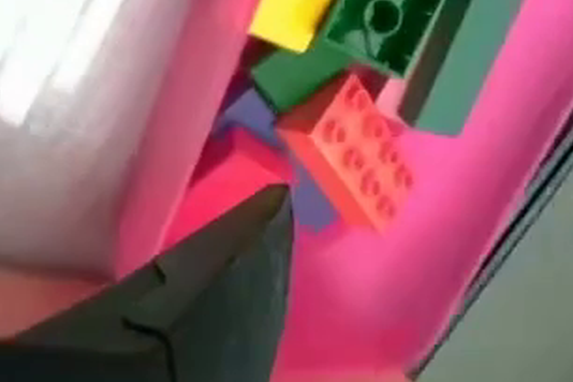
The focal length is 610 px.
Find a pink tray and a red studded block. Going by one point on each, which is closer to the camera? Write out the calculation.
Pink tray: at (381, 283), depth ≈ 27.0 cm
Red studded block: at (334, 132), depth ≈ 22.1 cm
Comparison: 22.1 < 27.0
Answer: red studded block
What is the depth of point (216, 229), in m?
0.084
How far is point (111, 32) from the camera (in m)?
0.203
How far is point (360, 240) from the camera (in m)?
0.285
